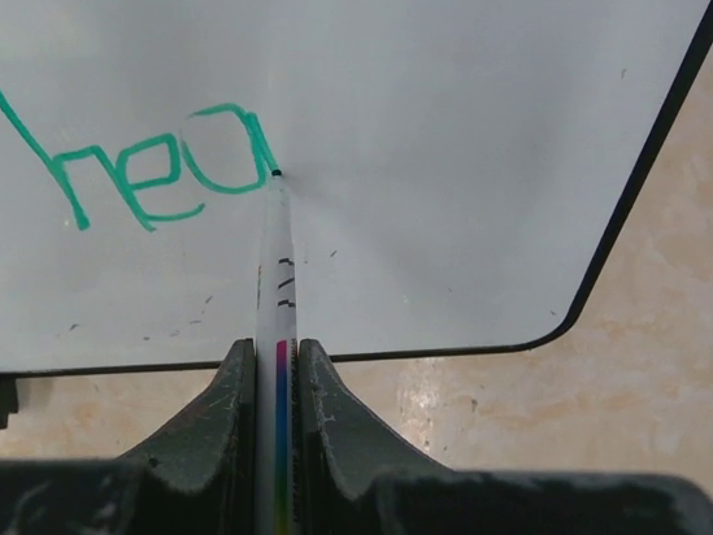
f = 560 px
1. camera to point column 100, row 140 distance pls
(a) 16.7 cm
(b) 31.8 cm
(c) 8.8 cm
(a)
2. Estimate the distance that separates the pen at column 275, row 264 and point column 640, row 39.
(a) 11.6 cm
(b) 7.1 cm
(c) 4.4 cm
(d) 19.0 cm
(a)
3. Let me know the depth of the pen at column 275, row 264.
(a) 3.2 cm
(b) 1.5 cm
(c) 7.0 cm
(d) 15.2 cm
(d)
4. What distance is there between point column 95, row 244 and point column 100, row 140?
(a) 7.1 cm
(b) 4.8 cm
(b)
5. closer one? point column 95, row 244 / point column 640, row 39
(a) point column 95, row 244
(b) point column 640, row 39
(b)
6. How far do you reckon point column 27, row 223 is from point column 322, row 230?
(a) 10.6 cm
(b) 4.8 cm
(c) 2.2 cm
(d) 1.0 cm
(a)
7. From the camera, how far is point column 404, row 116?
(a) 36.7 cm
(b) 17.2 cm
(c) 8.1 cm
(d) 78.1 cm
(b)
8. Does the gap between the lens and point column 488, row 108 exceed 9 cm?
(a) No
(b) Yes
(b)
